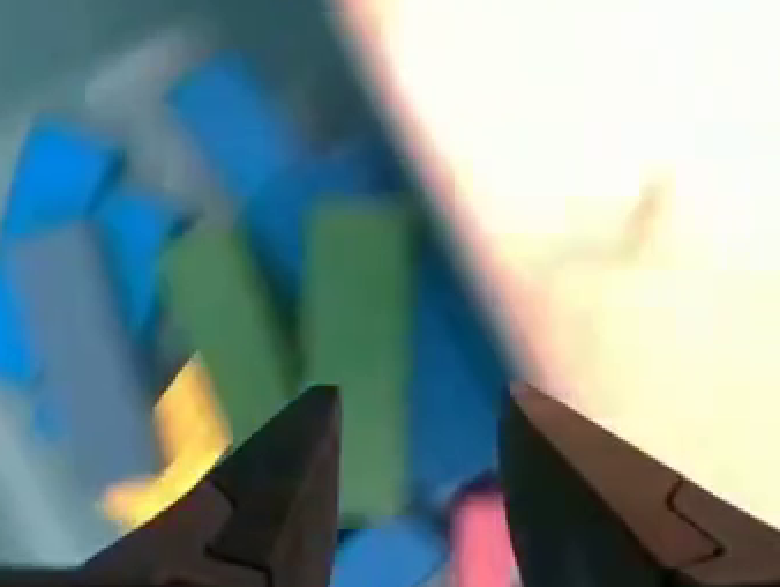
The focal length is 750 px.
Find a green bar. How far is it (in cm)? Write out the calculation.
Pixel: (222, 313)
Endpoints: (192, 347), (271, 308)
Size in the image = sqrt((271 - 192)^2 + (347 - 308)^2) = 88 px
True size: about 2.6 cm
Distance from the camera = focal length * true size / size in the image = 750 * 2.6 / 88 = 22.2 cm
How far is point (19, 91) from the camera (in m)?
0.22
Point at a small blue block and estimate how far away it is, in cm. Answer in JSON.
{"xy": [393, 555], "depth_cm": 21.9}
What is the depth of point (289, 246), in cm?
21.7
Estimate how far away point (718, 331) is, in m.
0.21
